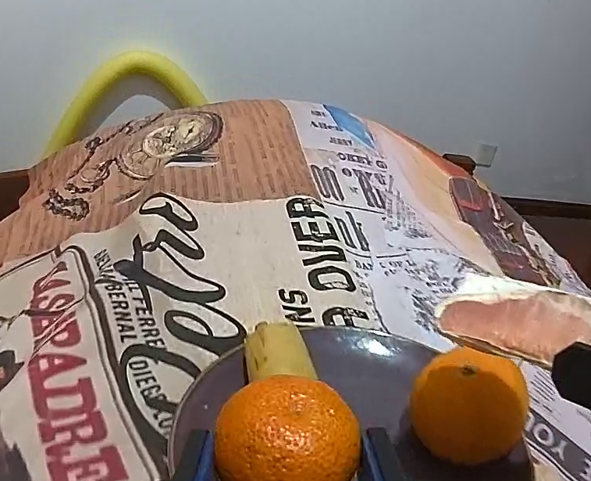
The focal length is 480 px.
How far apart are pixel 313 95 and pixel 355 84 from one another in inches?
5.61

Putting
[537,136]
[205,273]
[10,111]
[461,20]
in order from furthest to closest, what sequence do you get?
[537,136]
[461,20]
[10,111]
[205,273]

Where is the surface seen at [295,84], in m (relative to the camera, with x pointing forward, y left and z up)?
(1.437, -0.001, 0.484)

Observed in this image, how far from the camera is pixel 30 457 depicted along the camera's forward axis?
196mm

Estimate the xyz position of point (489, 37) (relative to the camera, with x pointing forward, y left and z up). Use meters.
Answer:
(1.494, -0.671, 0.739)

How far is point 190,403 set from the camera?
24.4cm

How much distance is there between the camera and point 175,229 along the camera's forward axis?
40.3 centimetres

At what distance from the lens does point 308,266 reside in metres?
0.402

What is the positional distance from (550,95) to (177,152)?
5.647 feet

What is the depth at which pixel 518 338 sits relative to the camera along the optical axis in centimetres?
15.3

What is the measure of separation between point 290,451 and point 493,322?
97 mm

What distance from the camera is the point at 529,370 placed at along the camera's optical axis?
307mm

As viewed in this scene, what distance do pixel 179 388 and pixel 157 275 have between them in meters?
0.113

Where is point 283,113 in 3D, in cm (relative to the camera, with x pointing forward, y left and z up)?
(60.9, 1.5, 16.5)

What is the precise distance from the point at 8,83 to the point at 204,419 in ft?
4.333

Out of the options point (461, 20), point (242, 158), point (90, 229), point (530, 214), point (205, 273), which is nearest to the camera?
point (205, 273)

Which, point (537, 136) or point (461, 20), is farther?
point (537, 136)

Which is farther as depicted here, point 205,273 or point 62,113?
point 62,113

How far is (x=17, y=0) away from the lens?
1040 mm

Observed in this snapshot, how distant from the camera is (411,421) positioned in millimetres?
260

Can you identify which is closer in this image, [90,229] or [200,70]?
[90,229]

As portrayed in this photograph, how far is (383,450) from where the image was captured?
0.101 meters

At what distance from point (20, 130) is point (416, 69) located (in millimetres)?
1252
